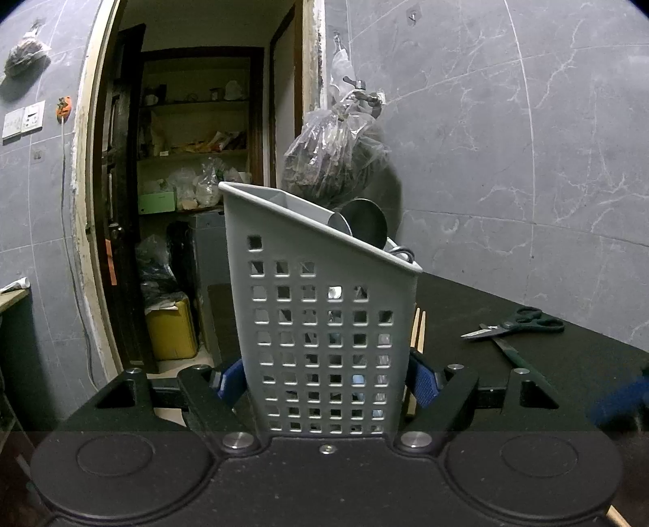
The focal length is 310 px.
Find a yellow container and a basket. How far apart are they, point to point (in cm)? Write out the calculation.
Yellow container: pixel (170, 326), depth ≈ 156.0 cm
Basket: pixel (325, 304), depth ≈ 9.8 cm
Gap in the image plane ≈ 94.8 cm
Depth gap = 156.0 - 9.8 = 146.2 cm
Straight-line distance = √(gap in the image plane² + depth gap²) = √(94.8² + 146.2²) = 174.2 cm
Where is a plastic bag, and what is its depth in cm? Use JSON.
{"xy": [329, 163], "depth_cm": 60.6}
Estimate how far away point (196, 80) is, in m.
1.687
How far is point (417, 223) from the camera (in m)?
0.702
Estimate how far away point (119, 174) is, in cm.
121.5
